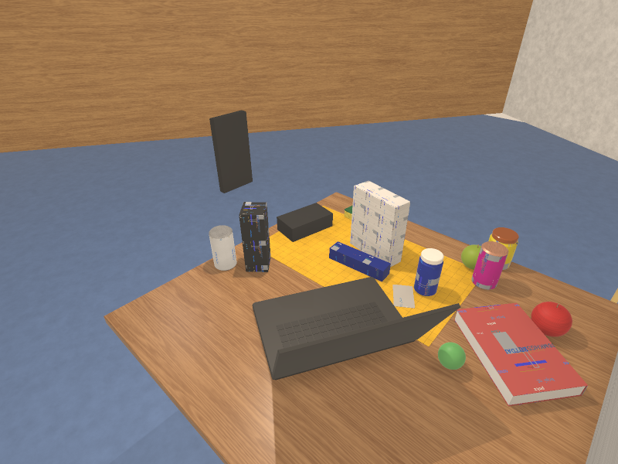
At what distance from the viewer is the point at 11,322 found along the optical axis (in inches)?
74.94

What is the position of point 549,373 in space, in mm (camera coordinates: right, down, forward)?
(493, 289, 767)

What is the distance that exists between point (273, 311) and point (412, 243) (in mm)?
533

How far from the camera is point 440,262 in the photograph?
94.6cm

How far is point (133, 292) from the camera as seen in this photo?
6.852ft

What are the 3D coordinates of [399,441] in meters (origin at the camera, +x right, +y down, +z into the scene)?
(0.167, 0.384, 0.687)

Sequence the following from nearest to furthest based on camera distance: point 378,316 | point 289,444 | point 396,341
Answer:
point 289,444, point 396,341, point 378,316

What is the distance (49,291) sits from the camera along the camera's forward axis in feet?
6.896

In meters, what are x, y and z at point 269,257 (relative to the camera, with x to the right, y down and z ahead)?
(-0.118, 0.079, 1.135)

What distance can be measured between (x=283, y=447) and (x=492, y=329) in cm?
53.1

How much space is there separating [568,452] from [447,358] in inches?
9.65

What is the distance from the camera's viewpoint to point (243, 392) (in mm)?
771

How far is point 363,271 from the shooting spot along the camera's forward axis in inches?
42.66

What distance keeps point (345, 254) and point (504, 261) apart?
42.0 centimetres

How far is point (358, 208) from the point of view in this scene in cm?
112.3

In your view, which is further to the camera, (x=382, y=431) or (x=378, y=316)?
(x=378, y=316)

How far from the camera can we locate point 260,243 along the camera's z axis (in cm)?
104.2

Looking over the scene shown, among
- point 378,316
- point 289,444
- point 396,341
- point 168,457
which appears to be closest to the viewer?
point 289,444

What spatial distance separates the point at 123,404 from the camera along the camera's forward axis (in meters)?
1.526

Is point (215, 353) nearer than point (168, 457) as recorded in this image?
Yes

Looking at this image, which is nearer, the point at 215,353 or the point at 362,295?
the point at 215,353

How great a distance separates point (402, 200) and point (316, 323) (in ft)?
1.330

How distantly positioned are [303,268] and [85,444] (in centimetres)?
110.4
